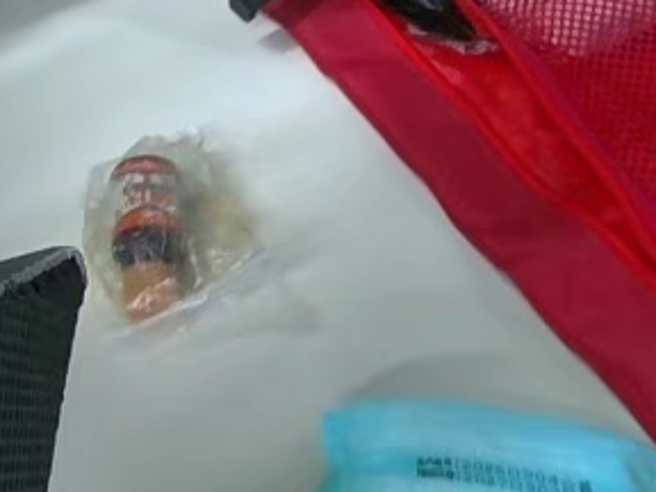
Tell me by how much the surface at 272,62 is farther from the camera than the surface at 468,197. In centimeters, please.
Something like 6.1cm.
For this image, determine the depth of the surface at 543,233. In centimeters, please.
Approximately 31.9cm.
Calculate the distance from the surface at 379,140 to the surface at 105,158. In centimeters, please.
Just about 11.5cm.
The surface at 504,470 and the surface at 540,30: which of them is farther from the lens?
Looks like the surface at 540,30.
